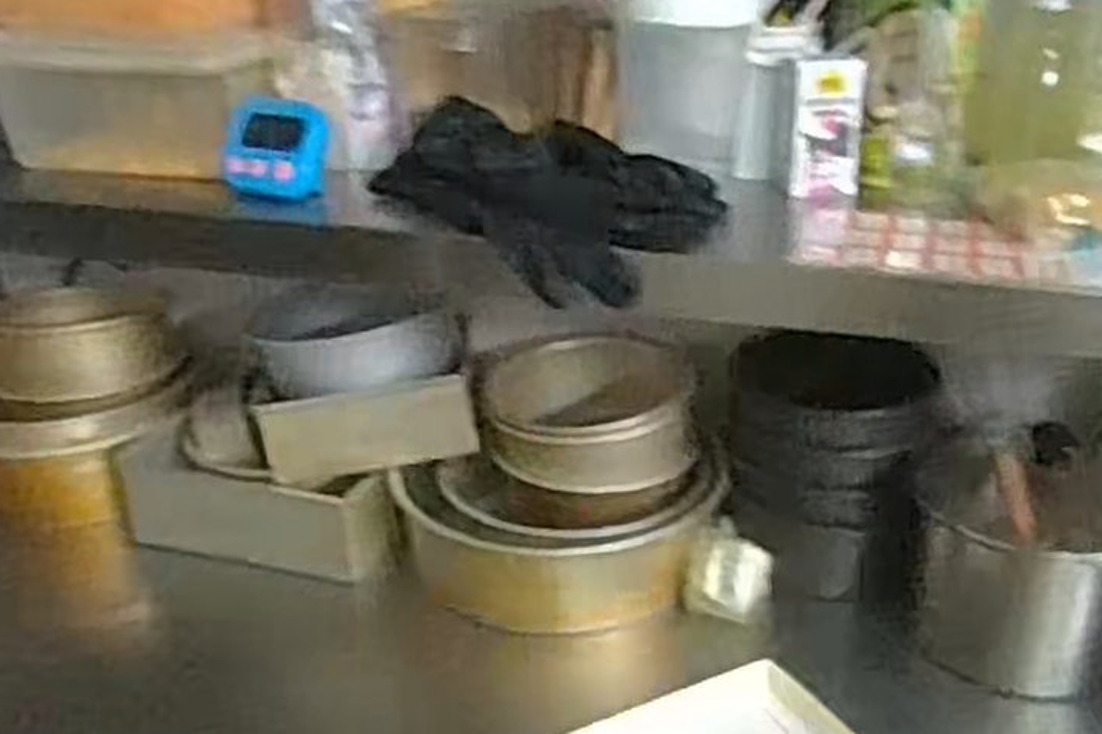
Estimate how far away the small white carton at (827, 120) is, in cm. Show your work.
Edges: (832, 55), (821, 204)
True span ≈ 9.8 cm
Span in the image = √((832 - 821)² + (204 - 55)²) = 149 px
Focal length ≈ 1210 px
Depth = focal length · true span / span in the image = 1210 · 9.8 / 149 = 79.6 cm
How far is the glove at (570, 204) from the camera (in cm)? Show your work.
Edges: (407, 140), (698, 249)
True span ≈ 19.6 cm
Span in the image = √((698 - 407)² + (249 - 140)²) = 311 px
Depth = focal length · true span / span in the image = 1210 · 19.6 / 311 = 76.3 cm
